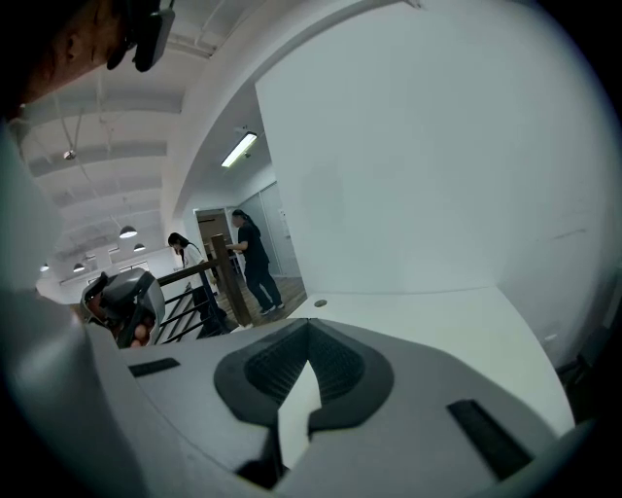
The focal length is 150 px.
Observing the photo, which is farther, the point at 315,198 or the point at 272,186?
the point at 272,186

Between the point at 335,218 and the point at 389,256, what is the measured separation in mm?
272

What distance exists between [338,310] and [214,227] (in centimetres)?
498.1

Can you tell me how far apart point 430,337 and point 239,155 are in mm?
3783

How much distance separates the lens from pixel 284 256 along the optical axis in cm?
403.9

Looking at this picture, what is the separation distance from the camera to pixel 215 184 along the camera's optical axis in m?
3.901

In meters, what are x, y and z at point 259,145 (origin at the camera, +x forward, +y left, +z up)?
(2.996, 1.189, 2.421)

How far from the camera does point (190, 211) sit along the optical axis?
3485mm

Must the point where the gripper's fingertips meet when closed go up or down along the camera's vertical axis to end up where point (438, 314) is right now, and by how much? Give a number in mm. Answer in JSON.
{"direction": "down", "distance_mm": 164}

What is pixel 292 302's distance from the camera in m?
2.676

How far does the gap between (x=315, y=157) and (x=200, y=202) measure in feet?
14.941

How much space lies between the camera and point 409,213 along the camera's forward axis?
18.11 inches

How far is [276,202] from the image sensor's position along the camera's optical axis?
3.634 metres

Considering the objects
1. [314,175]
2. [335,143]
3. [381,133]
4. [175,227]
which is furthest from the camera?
[175,227]

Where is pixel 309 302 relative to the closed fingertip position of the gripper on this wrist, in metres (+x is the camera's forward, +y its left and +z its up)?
(0.592, -0.010, -0.223)

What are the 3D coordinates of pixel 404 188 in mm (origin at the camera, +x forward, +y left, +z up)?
(446, -339, 208)

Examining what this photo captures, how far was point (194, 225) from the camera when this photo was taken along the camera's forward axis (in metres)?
3.592

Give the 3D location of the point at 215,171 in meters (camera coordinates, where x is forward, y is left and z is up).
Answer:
(3.595, 2.735, 2.203)

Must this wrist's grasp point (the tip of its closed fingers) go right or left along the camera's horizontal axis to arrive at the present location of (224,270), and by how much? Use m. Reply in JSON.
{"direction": "left", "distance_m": 0.996}

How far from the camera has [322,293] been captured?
76.6 centimetres

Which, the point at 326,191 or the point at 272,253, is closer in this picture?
the point at 326,191

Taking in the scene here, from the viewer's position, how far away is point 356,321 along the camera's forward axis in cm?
47.3

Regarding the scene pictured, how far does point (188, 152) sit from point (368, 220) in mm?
2282

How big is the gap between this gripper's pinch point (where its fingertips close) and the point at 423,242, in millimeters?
551

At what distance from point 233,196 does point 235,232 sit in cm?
120.4

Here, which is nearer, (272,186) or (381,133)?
(381,133)

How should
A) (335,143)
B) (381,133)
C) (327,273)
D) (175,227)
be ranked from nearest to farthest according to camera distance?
(381,133) < (335,143) < (327,273) < (175,227)
